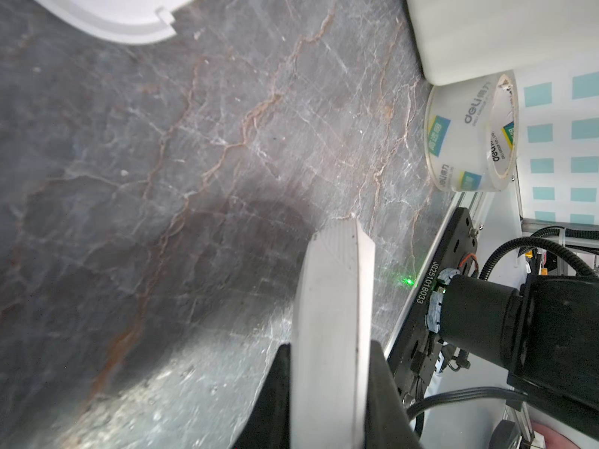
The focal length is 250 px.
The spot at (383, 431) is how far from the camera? about 2.3 in
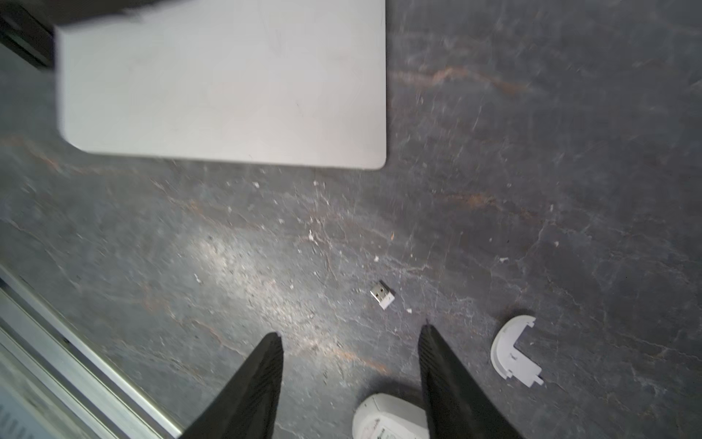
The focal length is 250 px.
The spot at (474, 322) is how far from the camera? about 8.7 in
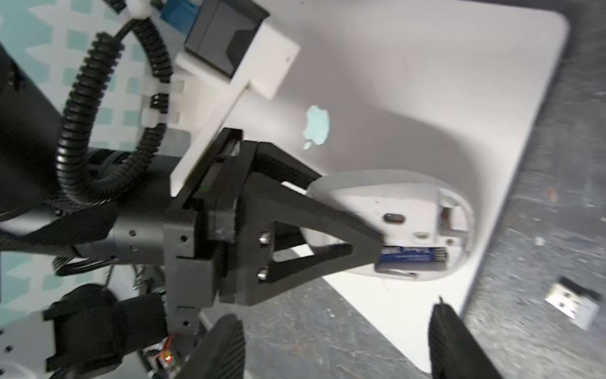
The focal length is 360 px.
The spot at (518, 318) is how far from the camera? about 8.0 in
